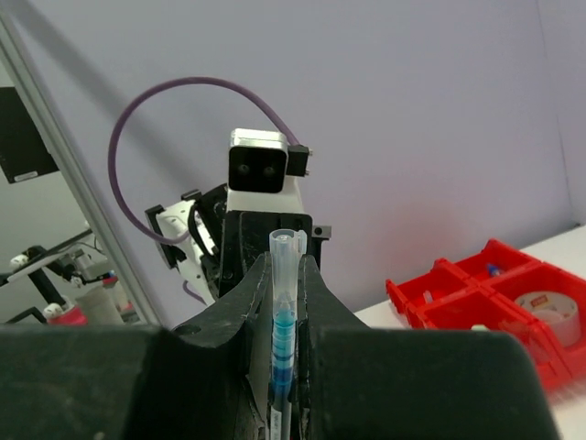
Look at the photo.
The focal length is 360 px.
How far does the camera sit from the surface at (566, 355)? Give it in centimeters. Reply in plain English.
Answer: Maybe 45.6 centimeters.
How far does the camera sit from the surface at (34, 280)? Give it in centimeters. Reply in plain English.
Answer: Maybe 124.2 centimeters.
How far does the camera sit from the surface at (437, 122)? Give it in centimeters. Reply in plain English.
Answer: Maybe 78.2 centimeters.
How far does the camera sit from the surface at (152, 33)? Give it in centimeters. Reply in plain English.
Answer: Maybe 68.0 centimeters.
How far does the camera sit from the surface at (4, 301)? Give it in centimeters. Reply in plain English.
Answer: Maybe 161.0 centimeters.
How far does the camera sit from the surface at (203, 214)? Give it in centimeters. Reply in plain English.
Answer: Maybe 32.7 centimeters.
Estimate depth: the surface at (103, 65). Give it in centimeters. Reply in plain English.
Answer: Around 68.3 centimeters.
